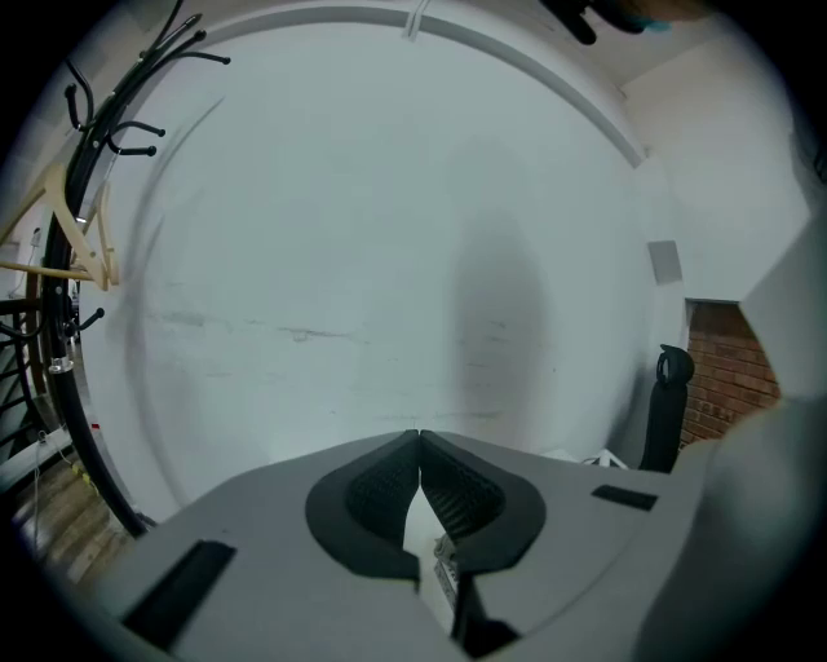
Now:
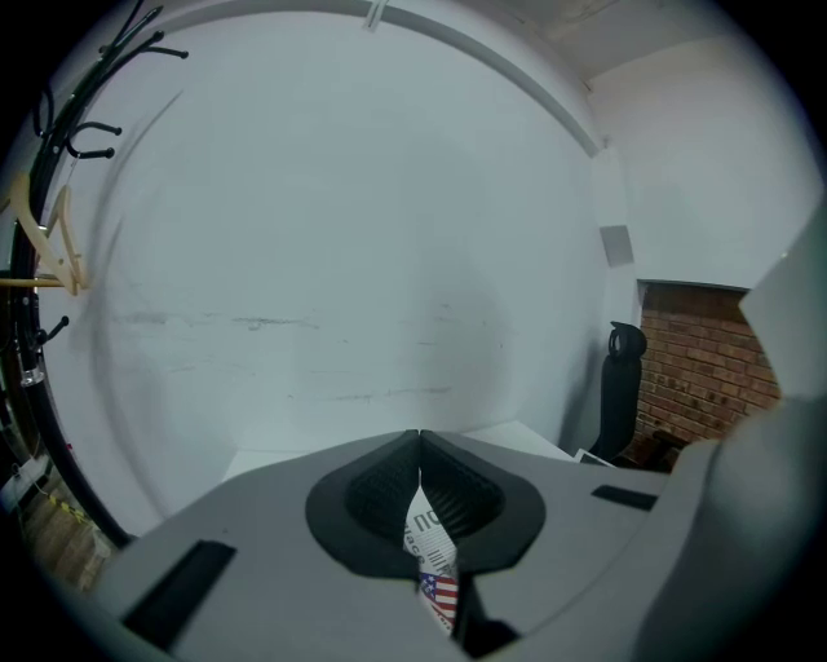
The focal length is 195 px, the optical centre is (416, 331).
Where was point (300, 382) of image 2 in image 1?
[342, 398]
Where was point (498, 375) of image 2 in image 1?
[547, 401]
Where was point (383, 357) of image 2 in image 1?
[432, 378]
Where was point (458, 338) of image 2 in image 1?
[510, 360]
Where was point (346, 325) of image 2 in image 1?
[396, 341]
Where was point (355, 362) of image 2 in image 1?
[403, 382]
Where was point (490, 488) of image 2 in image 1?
on the gripper
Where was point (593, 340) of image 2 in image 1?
[641, 365]
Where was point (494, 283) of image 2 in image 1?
[549, 302]
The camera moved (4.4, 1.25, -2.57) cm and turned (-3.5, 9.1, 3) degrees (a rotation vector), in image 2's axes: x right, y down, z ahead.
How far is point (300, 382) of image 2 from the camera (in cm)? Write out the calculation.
Same point in image 1: (342, 398)
Lens distortion: too large to triangulate
Depth ≈ 34.1 cm
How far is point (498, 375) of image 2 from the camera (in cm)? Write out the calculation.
Same point in image 1: (547, 401)
Lens distortion: too large to triangulate
Depth ≈ 53.3 cm
